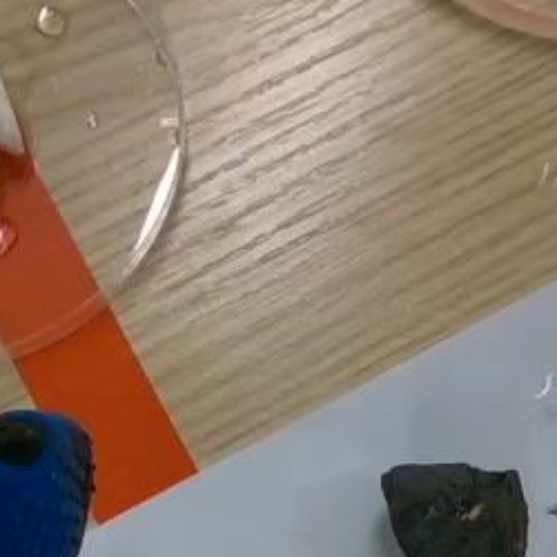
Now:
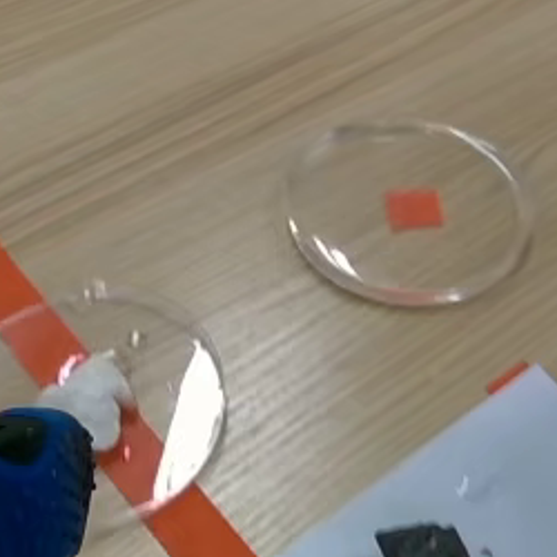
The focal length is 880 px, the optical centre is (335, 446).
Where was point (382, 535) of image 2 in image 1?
[393, 483]
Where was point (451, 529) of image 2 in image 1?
[509, 475]
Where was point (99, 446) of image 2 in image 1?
out of view
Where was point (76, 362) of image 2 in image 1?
out of view
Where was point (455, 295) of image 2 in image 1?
out of view
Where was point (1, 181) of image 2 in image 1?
out of view
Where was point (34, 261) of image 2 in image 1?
out of view
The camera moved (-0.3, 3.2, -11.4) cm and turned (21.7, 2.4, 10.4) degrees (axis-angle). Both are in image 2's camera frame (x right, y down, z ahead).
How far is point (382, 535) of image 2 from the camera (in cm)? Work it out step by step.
Same point in image 1: (393, 483)
Lens distortion: small
Without the rotation = (393, 483) rotated by (-21.7, -2.4, -10.4) degrees = (398, 828)
Parallax in y = 828 − 535 = 293 px
Pixels from centre = 828 − 446 = 382 px
Depth = (focal length × move down − pixels from centre × move ahead) / parallax = (880 × 3.2 − 382 × (-11.4)) / 293 = (2816 − (-4354.8)) / 293 = 7170.8 / 293 = 24.5 cm
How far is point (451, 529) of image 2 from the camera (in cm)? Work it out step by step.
Same point in image 1: (509, 475)
Lens distortion: small
Without the rotation = (509, 475) rotated by (-21.7, -2.4, -10.4) degrees = (518, 794)
Parallax in y = 794 − 529 = 265 px
Pixels from centre = 794 − 446 = 348 px
Depth = (focal length × move down − pixels from centre × move ahead) / parallax = (880 × 3.2 − 348 × (-11.4)) / 265 = (2816 − (-3967.2)) / 265 = 6783.2 / 265 = 25.6 cm
